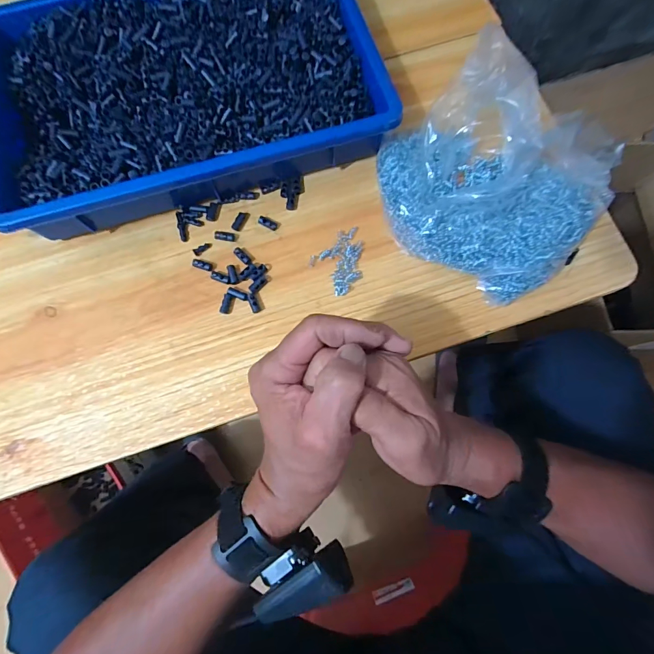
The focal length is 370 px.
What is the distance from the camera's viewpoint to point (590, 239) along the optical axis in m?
0.362

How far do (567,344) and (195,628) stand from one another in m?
0.395

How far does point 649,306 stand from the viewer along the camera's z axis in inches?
31.21

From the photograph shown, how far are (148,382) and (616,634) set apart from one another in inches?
18.79

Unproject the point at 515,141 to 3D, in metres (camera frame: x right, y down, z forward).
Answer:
(0.161, -0.159, 0.318)

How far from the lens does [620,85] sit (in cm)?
121.2

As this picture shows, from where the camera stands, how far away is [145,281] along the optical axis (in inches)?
14.13

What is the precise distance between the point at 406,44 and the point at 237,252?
1.022 ft

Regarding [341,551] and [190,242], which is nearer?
[341,551]

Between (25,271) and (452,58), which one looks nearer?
(25,271)

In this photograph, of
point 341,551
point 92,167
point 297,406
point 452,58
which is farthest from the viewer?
point 452,58

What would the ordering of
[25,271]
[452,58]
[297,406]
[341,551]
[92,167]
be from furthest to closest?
[452,58] → [25,271] → [92,167] → [341,551] → [297,406]

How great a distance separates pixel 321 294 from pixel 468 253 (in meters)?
0.137

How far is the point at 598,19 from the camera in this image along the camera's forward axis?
2.941 feet

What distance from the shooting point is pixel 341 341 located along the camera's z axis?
232mm

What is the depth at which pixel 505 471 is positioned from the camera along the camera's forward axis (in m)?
0.251

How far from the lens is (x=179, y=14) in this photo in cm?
36.3

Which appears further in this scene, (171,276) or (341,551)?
(171,276)

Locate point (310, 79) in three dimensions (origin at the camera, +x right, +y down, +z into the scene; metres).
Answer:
(-0.016, -0.236, 0.356)

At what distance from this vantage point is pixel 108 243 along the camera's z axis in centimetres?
37.1

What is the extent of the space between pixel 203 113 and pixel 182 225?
0.106 metres

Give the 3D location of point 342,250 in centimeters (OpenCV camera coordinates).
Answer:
(1.5, -7.4, 36.1)

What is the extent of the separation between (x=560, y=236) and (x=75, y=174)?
0.428 m
